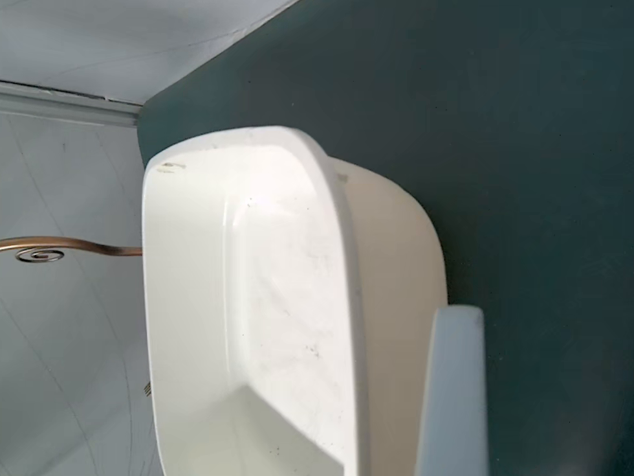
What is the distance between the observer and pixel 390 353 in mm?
172

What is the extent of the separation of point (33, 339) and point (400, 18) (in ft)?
2.532

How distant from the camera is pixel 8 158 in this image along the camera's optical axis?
819 mm

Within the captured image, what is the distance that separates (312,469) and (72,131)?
688 millimetres

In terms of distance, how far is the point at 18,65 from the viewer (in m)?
0.677

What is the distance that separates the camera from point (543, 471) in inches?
6.59

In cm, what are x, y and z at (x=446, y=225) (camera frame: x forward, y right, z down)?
(22.5, 6.9, -0.7)

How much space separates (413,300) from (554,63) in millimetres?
112

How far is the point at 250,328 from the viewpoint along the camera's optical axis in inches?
18.11

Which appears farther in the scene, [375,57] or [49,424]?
[49,424]

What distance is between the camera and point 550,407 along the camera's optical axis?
0.166 metres

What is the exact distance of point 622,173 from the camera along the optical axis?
0.142 m

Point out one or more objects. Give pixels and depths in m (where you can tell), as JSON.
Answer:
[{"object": "white storage box", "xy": [352, 307], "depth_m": 0.162}, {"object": "pale phone", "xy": [451, 442]}]

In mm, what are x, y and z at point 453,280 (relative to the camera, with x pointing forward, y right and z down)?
(220, 72, 20)

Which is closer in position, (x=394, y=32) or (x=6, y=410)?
(x=394, y=32)

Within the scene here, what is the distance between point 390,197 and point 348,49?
155 mm

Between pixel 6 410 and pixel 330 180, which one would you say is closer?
pixel 330 180

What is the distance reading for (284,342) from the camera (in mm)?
400
